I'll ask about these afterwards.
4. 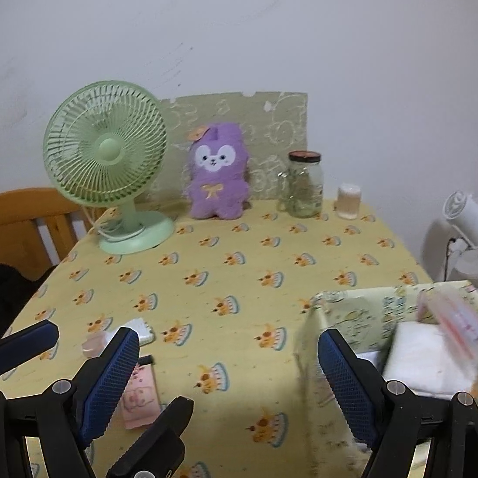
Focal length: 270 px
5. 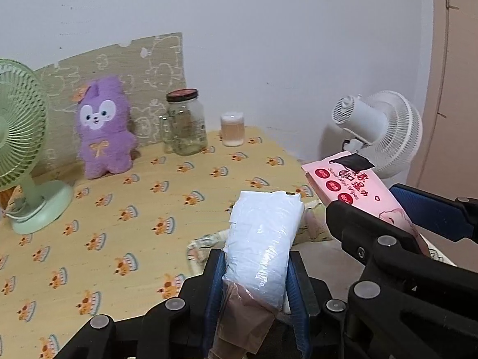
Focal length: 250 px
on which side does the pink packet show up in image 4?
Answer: Left.
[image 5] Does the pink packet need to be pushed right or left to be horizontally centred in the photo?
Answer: Left.
